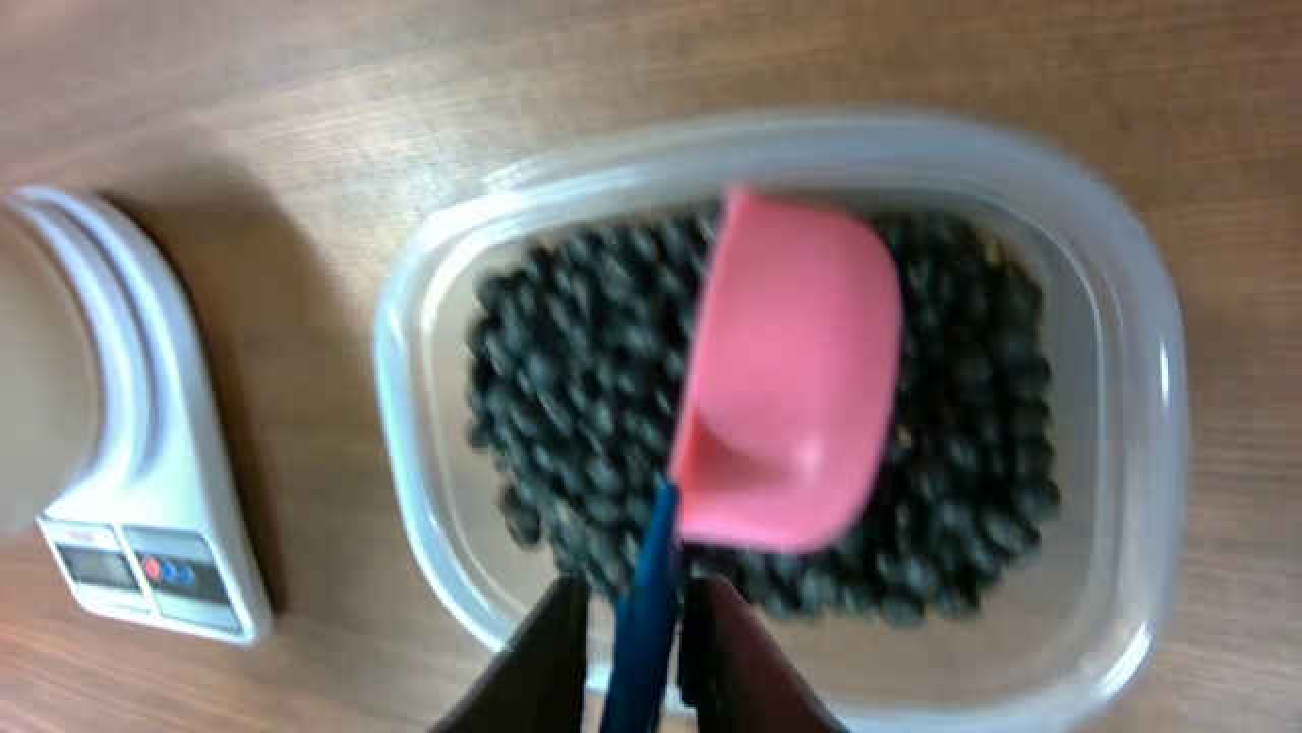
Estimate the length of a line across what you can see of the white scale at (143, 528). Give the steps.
Real size ~ 21.6 cm
Opposite edges: (55, 192), (171, 629)
Size in pixels = sqrt((171 - 55)**2 + (629 - 192)**2) = 452 px
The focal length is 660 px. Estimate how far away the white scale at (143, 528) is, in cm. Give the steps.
Depth = focal length * real size / size in pixels = 660 * 21.6 / 452 = 31.5 cm
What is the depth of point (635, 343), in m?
0.15
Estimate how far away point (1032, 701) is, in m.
0.12
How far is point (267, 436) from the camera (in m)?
0.30
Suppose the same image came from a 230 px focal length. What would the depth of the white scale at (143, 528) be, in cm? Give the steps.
Depth = focal length * real size / size in pixels = 230 * 21.6 / 452 = 11.0 cm
